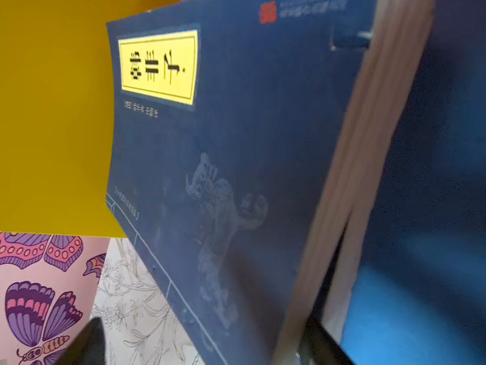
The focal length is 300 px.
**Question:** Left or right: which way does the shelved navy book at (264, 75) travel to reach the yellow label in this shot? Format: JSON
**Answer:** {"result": "left"}

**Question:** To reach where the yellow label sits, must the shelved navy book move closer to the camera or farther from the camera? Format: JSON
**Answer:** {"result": "farther"}

